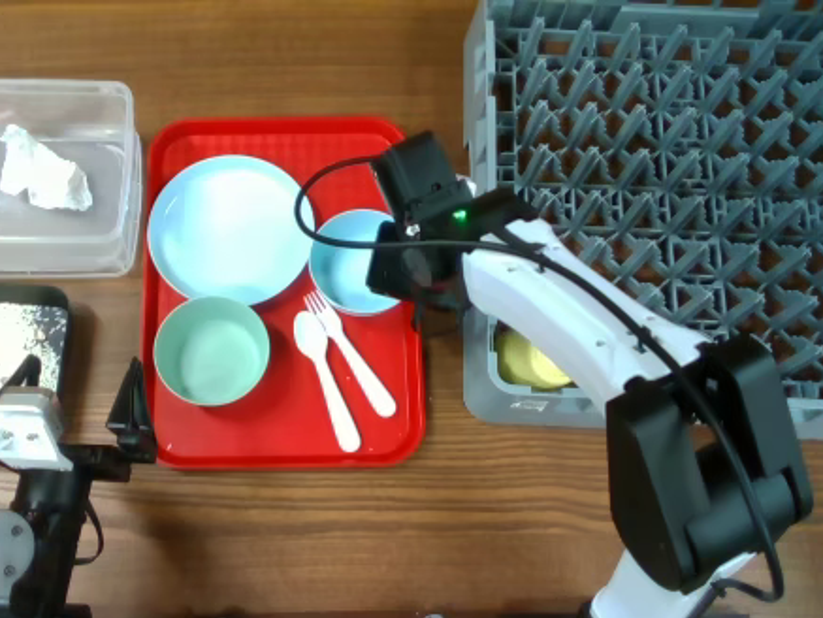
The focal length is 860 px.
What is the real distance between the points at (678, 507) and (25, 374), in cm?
53.0
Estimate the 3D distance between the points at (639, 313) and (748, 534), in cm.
13.7
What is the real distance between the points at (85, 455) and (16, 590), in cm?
12.5
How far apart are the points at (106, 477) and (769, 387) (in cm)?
49.7
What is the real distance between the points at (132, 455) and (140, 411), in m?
0.038
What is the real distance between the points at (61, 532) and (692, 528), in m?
0.452
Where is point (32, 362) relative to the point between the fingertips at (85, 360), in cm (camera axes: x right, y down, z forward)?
-4.8, 0.2, 0.6
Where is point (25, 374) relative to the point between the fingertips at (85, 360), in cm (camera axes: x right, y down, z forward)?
-5.1, 1.1, -0.6
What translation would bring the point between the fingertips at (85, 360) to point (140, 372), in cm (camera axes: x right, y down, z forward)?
5.0, 0.9, -1.3
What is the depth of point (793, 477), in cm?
47.5
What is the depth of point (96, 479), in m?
0.730
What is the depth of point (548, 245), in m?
0.583
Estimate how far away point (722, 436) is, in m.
0.521
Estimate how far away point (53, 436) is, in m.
0.700
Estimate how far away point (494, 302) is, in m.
0.603
